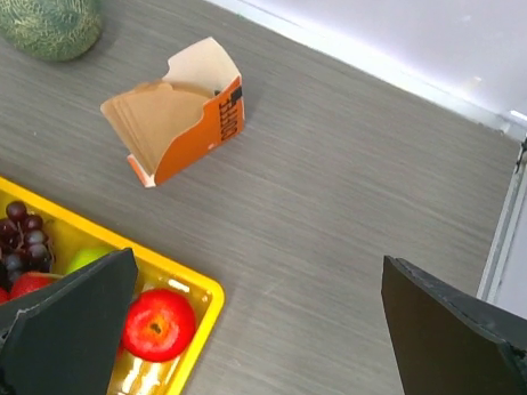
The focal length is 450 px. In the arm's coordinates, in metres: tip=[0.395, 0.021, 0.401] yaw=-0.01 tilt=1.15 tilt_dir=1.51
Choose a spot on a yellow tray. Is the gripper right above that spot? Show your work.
Yellow tray: at (144, 387)
Going straight down, the gripper lands at: (223, 314)
Gap right in the picture: about -0.084 m
Gap up in the picture: about -0.080 m
Picture right, in the arm's axes = (cos(yaw), sin(yaw)) = (cos(-0.01), sin(-0.01)) = (1.000, -0.010)
Picture up, in the arm's axes = (-sin(yaw), cos(yaw)) = (0.010, 1.000)
Move = gap right * picture right + gap up * picture up = -0.084 * (1.000, -0.010) + (-0.080) * (0.010, 1.000) = (-0.085, -0.079) m
Target = tip + move = (0.395, 0.021) + (-0.085, -0.079) = (0.310, -0.058) m
Distance to move = sqrt((-0.085)^2 + (-0.079)^2) = 0.116 m
Lined up (within 0.02 m)? 0.116 >= 0.02, so no
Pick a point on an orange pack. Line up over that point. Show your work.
Orange pack: at (172, 119)
Going straight down, the gripper lands at: (223, 314)
Gap right in the picture: about -0.066 m
Gap up in the picture: about 0.208 m
Picture right, in the arm's axes = (cos(yaw), sin(yaw)) = (cos(-0.01), sin(-0.01)) = (1.000, -0.010)
Picture up, in the arm's axes = (-sin(yaw), cos(yaw)) = (0.010, 1.000)
Move = gap right * picture right + gap up * picture up = -0.066 * (1.000, -0.010) + 0.208 * (0.010, 1.000) = (-0.064, 0.209) m
Target = tip + move = (0.395, 0.021) + (-0.064, 0.209) = (0.331, 0.230) m
Distance to move = sqrt((-0.064)^2 + 0.209^2) = 0.219 m
Lined up before the move (within 0.02 m)? 0.219 >= 0.02, so no
